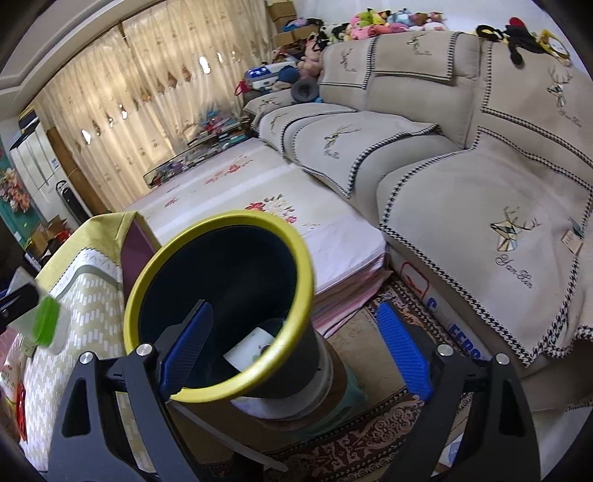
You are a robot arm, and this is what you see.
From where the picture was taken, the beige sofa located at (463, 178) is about 51.9 centimetres away.
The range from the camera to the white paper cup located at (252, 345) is 37.0 centimetres.
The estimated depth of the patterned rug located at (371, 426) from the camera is 54.1 centimetres.
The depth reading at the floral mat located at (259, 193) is 133.8 centimetres.
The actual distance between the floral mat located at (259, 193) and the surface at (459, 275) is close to 114.4 centimetres.
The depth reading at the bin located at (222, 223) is 30.3 centimetres.
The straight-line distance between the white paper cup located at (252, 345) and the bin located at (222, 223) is 22.0 centimetres.
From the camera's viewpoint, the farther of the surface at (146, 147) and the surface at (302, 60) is the surface at (146, 147).
